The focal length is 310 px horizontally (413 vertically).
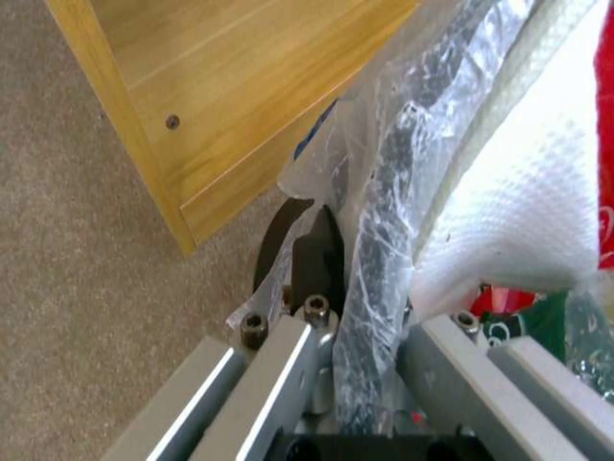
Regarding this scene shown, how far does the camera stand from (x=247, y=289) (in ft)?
1.261

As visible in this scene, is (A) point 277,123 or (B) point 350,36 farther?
(B) point 350,36

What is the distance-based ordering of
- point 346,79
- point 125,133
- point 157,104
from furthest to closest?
point 346,79, point 157,104, point 125,133

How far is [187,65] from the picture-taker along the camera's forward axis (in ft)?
1.131

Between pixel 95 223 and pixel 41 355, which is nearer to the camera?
pixel 41 355

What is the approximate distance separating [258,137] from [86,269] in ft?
0.768

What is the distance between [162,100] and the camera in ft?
1.079

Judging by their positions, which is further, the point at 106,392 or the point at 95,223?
the point at 95,223

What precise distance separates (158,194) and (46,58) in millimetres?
332

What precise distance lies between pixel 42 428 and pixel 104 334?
0.084m

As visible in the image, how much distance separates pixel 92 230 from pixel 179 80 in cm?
17.5

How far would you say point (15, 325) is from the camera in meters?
0.340

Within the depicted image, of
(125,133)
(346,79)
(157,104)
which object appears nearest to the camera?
(125,133)

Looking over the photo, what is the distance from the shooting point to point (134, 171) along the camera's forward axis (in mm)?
401

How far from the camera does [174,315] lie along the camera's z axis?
36.5 cm

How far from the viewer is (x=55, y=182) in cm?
38.5

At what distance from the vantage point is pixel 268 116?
343 millimetres

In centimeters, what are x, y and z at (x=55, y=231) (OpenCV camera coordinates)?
(-29.8, -0.1, 36.9)

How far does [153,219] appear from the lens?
388 millimetres

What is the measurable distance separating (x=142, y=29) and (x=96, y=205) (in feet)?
0.549

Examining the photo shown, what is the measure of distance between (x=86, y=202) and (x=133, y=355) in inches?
6.14

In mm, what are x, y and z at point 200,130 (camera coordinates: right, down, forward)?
(-110, -80, 325)

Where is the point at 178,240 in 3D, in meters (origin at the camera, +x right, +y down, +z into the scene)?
(-0.140, 0.006, 0.344)
